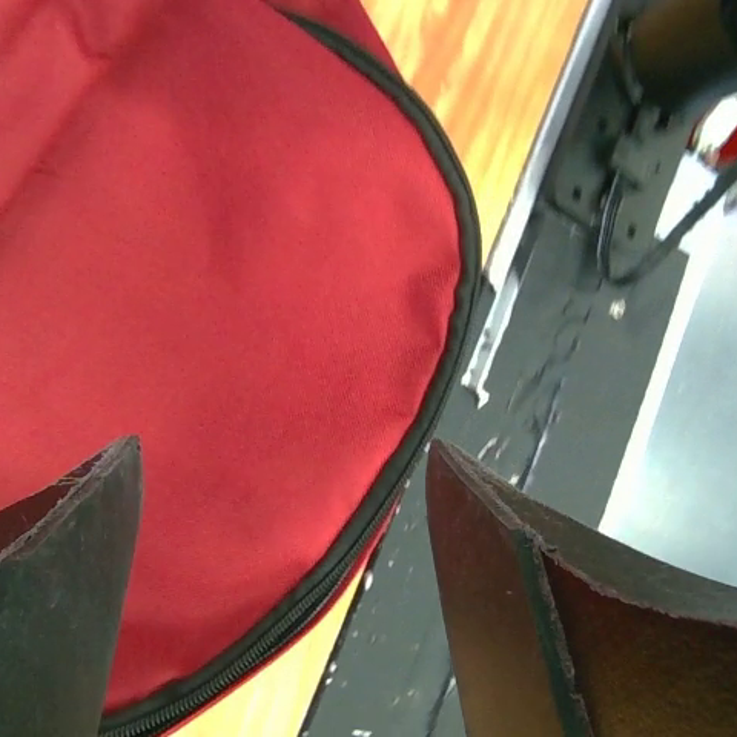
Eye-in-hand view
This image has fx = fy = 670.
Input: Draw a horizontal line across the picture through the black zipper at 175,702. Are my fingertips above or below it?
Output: above
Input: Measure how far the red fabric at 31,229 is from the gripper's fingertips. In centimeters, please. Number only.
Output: 14.5
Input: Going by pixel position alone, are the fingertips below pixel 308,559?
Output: no
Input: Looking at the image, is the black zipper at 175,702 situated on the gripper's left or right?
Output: left
